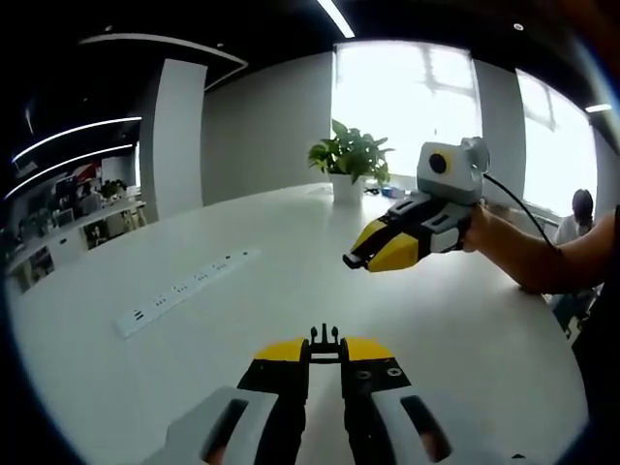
The distance between the camera and the spot at (181, 169) comes out to 1989 millimeters.
Given the spot at (223, 237) and the spot at (191, 135), the farther one from the lens is the spot at (191, 135).
The z-distance from the camera to the spot at (441, 264) is 345 millimeters.
The distance between the lens and the spot at (450, 379) is 130 millimeters.
From the look of it, the spot at (374, 170) is 811 millimeters from the camera.
